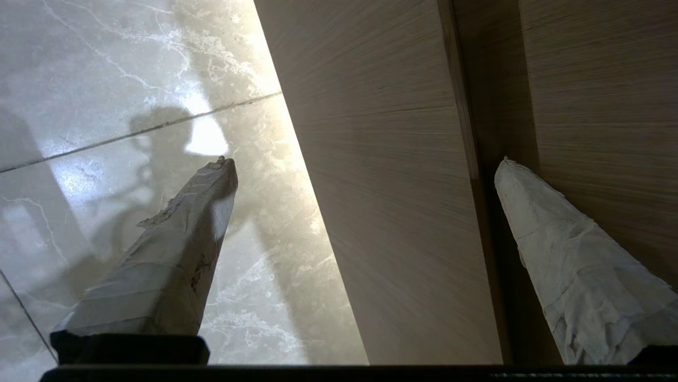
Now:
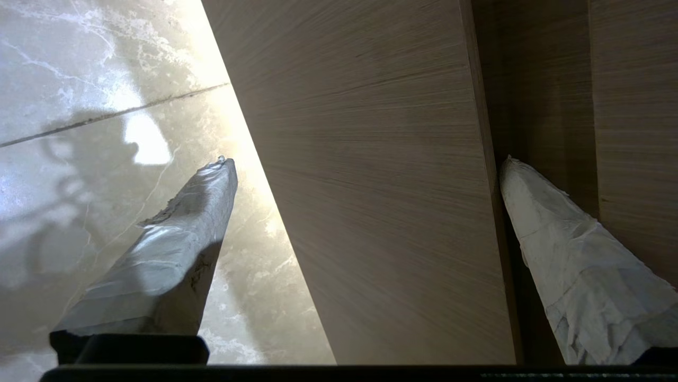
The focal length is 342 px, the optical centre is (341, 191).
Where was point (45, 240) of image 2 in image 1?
[128, 223]
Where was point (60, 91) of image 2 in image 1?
[146, 99]
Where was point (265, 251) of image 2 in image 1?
[309, 247]
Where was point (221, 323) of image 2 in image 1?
[267, 309]
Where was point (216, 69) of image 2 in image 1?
[273, 79]
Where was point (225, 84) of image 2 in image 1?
[280, 93]
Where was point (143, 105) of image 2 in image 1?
[210, 111]
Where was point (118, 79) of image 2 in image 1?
[191, 88]
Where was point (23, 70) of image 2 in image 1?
[120, 82]
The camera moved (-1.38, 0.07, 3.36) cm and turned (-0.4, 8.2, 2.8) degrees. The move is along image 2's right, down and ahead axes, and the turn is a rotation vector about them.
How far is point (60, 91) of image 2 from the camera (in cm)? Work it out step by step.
In image 1: (146, 99)
Lens distortion: small
With the camera's turn undone = (146, 99) rotated by (0.4, -8.2, -2.8) degrees = (69, 99)
Parallax in x = 69 - 60 = 9 px, too small to triangulate
Depth by eye: about 41.6 cm
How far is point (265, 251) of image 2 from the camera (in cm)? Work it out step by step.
In image 1: (309, 247)
Lens distortion: small
With the camera's turn undone = (309, 247) rotated by (0.4, -8.2, -2.8) degrees = (262, 249)
Parallax in x = 262 - 265 = -3 px, too small to triangulate
Depth by eye: about 57.4 cm
